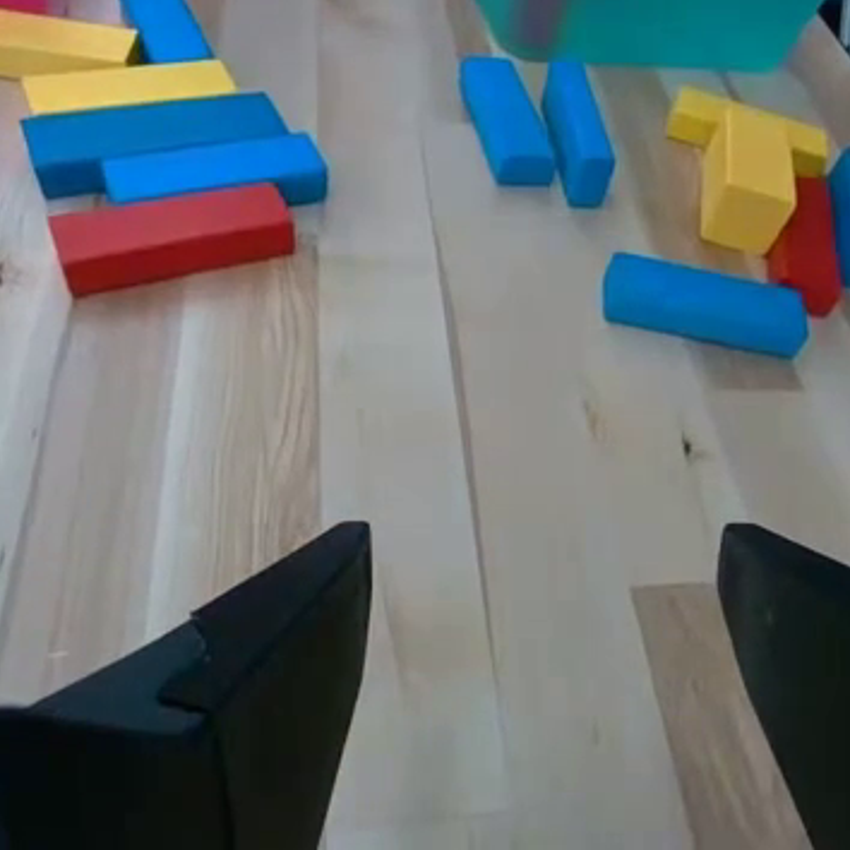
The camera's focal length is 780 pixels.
If the column index for the blue block at pixel (671, 298) were accidentally copied from the red oblong block at pixel (803, 253), would it be too small or too large, with columns numbered left to right?
too large
Would the horizontal pixel coordinate of the centre be smaller than that of the blue block at pixel (671, 298)?
yes
Would nudging the camera leftward bring the red oblong block at pixel (803, 253) closer to the middle of the view?
no
